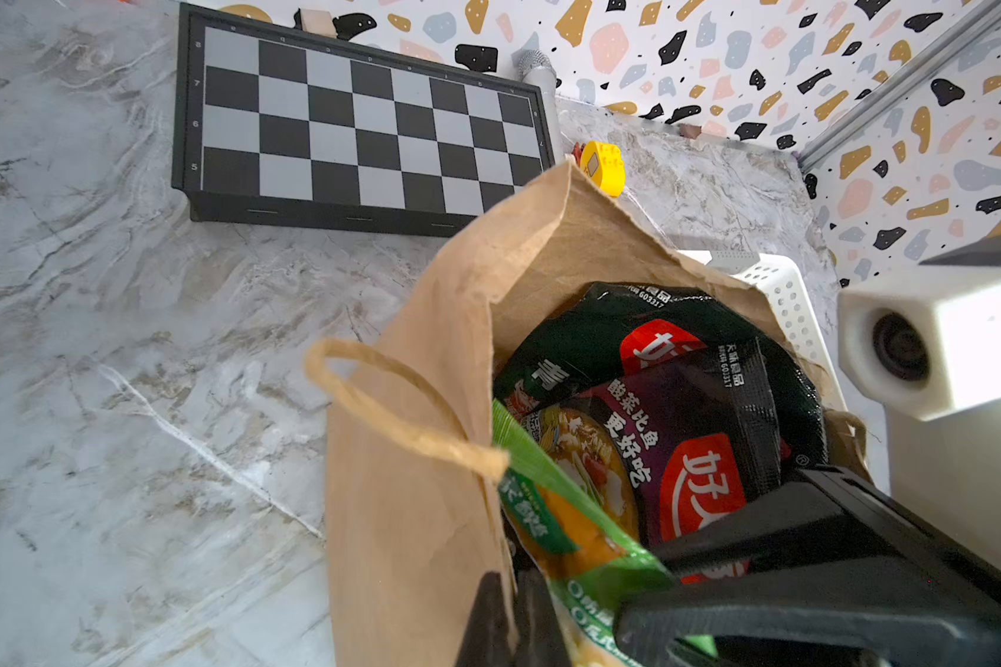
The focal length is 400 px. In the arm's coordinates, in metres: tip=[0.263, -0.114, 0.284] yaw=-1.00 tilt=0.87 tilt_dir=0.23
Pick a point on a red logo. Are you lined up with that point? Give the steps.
Red logo: pixel (659, 340)
Spot straight below the gripper: (399, 538)
Gap right in the picture ≈ 0.101 m
Gap up in the picture ≈ 0.096 m
Picture right, in the arm's axes = (cos(yaw), sin(yaw)) = (cos(-1.00), sin(-1.00)) = (0.540, -0.841)
Picture up, in the arm's axes = (-sin(yaw), cos(yaw)) = (0.841, 0.540)
Move = gap right × picture right + gap up × picture up = 0.101 × (0.540, -0.841) + 0.096 × (0.841, 0.540) = (0.135, -0.033) m
New position = tip + move = (0.263, -0.114) + (0.135, -0.033) = (0.398, -0.147) m
Length of the move = √(0.135² + (-0.033)²) = 0.139 m
Lined up (within 0.02 m)? 0.139 ≥ 0.02, so no
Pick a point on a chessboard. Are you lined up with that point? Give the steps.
Chessboard: pixel (328, 134)
Spot straight below the gripper: (399, 538)
Gap right in the picture ≈ -0.097 m
Gap up in the picture ≈ 0.327 m
Picture right, in the arm's axes = (cos(yaw), sin(yaw)) = (cos(-1.00), sin(-1.00)) = (0.540, -0.841)
Picture up, in the arm's axes = (-sin(yaw), cos(yaw)) = (0.841, 0.540)
Move = gap right × picture right + gap up × picture up = -0.097 × (0.540, -0.841) + 0.327 × (0.841, 0.540) = (0.223, 0.258) m
New position = tip + move = (0.263, -0.114) + (0.223, 0.258) = (0.486, 0.144) m
Length of the move = √(0.223² + 0.258²) = 0.341 m
Lined up (within 0.02 m)? 0.341 ≥ 0.02, so no
